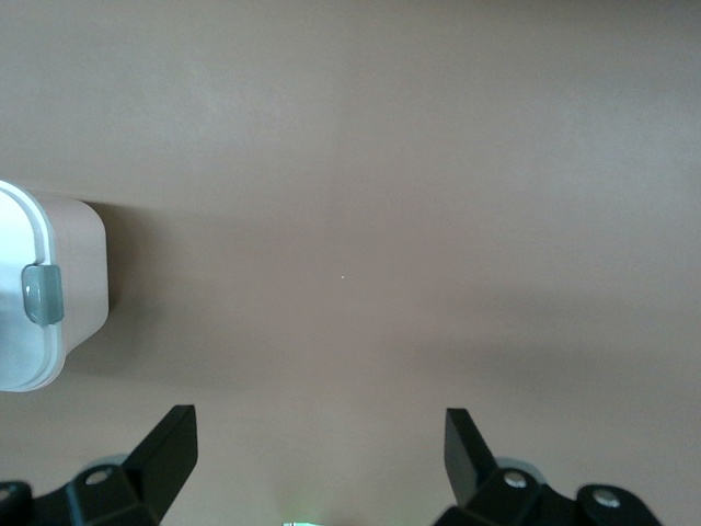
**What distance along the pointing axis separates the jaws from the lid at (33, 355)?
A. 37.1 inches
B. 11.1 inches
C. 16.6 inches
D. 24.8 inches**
B. 11.1 inches

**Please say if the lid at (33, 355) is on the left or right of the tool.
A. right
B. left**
B. left

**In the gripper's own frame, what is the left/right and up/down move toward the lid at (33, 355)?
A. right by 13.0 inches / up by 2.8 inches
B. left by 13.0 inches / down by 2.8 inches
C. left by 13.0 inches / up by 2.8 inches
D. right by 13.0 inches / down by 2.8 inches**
B. left by 13.0 inches / down by 2.8 inches

